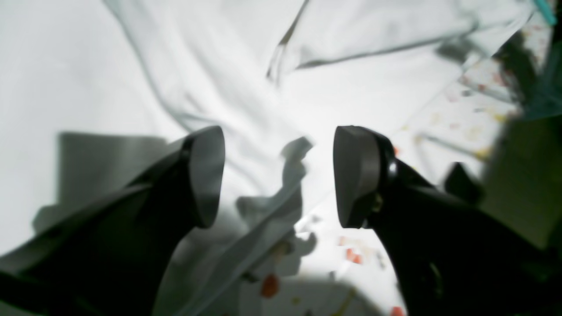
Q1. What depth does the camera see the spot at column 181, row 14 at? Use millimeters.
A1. 149 millimeters

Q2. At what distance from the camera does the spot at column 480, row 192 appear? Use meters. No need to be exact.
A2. 0.20 meters

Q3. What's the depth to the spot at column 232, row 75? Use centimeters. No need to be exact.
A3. 15 centimeters

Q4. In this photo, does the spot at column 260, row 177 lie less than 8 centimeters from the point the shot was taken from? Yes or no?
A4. no

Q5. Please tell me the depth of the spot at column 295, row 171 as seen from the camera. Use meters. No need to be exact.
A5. 0.16 meters

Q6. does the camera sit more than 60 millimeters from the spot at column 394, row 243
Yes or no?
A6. yes

